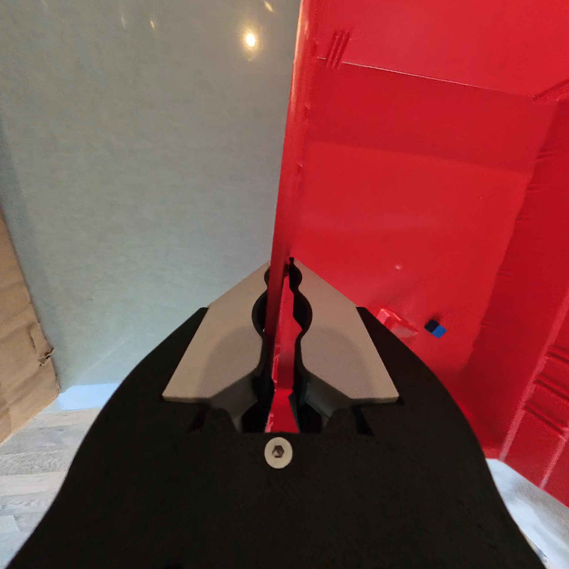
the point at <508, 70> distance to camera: 155 mm
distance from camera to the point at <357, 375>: 70 mm
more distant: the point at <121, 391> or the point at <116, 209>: the point at <116, 209>
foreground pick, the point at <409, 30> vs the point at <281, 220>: the point at <281, 220>
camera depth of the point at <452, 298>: 212 mm
